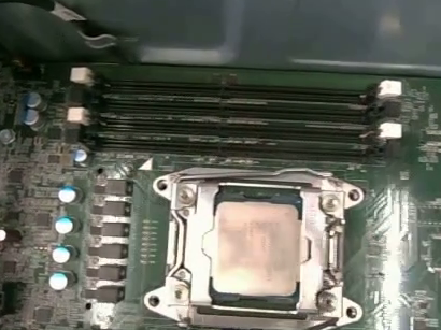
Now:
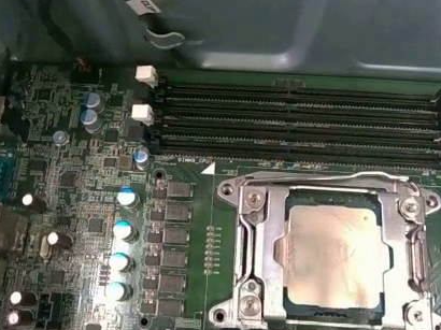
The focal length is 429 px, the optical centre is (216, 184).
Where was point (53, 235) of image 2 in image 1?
[1, 232]
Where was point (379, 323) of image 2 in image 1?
[294, 308]
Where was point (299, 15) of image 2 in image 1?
[222, 20]
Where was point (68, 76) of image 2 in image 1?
[11, 73]
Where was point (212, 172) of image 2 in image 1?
[149, 168]
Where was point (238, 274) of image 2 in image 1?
[170, 264]
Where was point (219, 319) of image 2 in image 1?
[154, 304]
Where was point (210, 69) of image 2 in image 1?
[149, 63]
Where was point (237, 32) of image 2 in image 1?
[167, 33]
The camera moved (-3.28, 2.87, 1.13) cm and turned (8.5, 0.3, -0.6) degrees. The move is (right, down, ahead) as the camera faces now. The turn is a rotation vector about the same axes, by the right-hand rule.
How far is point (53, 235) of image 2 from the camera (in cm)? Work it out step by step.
In image 1: (1, 232)
Lens distortion: small
Without the rotation = (1, 232) rotated by (-8.5, -0.3, 0.6) degrees = (-9, 296)
Shift in x = -9 − 53 = -62 px
Pixels from centre = -9 − 216 = -225 px
Depth = (focal length × move right − pixels from centre × move ahead) ÷ shift = (429 × (-3.28) − (-225) × 1.13) ÷ (-62) = (-1407.12 − (-254.25)) ÷ (-62) = -1152.87 ÷ (-62) = 18.6 cm
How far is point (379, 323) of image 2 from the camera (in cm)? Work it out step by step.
In image 1: (294, 308)
Lens distortion: small
Without the rotation = (294, 308) rotated by (-8.5, -0.3, 0.6) degrees = (294, 381)
Shift in x = 294 − 379 = -85 px
Pixels from centre = 294 − 216 = 78 px
Depth = (focal length × move right − pixels from centre × move ahead) ÷ shift = (429 × (-3.28) − 78 × 1.13) ÷ (-85) = (-1407.12 − 88.14) ÷ (-85) = -1495.26 ÷ (-85) = 17.6 cm
